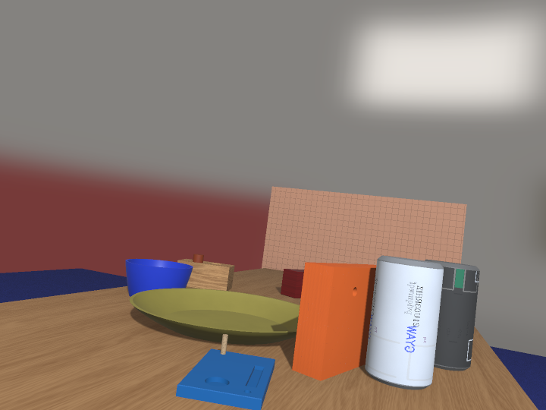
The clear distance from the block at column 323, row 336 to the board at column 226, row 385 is 2 centimeters.
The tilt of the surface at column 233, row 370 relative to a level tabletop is 0°.
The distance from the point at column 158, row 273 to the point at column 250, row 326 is 18 centimeters.
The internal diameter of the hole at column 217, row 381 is 2 centimeters.
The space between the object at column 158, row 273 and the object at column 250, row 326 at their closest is 1 centimeter.
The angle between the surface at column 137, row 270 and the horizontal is 80°.
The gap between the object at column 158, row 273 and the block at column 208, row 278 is 10 centimeters.
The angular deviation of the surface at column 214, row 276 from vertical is 0°.
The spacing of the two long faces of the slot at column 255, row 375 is 1 centimeter.
